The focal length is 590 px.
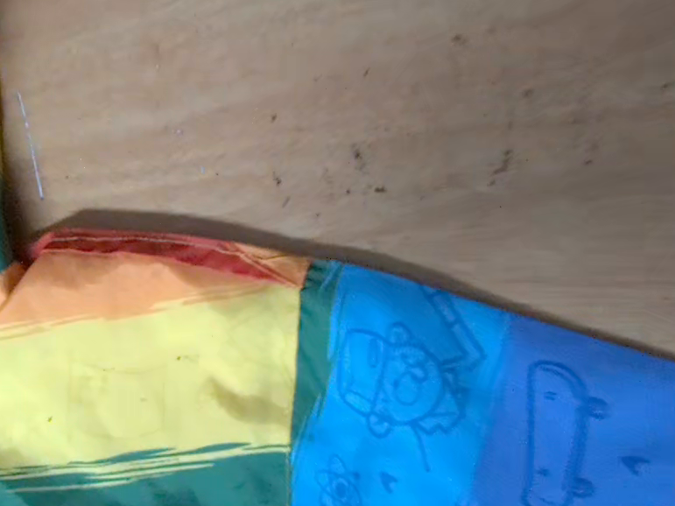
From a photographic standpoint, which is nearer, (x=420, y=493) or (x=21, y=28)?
(x=420, y=493)

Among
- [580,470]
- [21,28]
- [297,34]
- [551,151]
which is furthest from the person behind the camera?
[21,28]

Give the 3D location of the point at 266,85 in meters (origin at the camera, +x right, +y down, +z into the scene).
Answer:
(-0.029, -0.058, 0.229)

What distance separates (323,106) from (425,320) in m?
0.081

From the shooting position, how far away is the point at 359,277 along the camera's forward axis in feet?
0.668

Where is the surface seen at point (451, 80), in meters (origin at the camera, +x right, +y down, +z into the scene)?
(0.035, -0.052, 0.213)

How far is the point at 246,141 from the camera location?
227 mm

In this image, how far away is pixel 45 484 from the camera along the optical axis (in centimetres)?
20.5

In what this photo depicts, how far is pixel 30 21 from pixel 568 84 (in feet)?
0.734

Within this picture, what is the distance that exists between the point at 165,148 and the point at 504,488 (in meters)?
0.166

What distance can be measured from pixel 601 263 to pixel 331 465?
0.326 feet

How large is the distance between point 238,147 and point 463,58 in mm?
82

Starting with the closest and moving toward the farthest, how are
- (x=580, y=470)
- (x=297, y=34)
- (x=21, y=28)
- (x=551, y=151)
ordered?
(x=580, y=470), (x=551, y=151), (x=297, y=34), (x=21, y=28)

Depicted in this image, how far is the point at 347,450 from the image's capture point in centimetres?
19.3

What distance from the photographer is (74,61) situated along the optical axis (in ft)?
0.824

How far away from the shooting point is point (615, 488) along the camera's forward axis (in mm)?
178

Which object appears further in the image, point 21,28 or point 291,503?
point 21,28

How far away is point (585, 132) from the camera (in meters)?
0.200

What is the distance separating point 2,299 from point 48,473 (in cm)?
6.7

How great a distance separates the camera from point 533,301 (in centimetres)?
19.5

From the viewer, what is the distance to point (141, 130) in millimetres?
238

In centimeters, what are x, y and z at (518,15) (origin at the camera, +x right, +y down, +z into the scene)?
(5.4, -6.9, 21.1)

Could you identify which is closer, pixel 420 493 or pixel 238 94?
pixel 420 493
